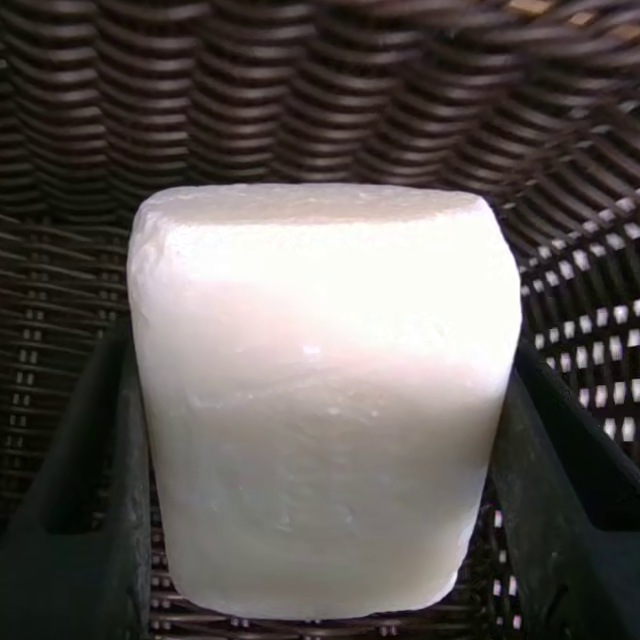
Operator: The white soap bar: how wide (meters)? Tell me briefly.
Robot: I'd say 0.062 m.
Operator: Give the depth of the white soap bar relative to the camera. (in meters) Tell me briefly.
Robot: Looks like 0.109 m.
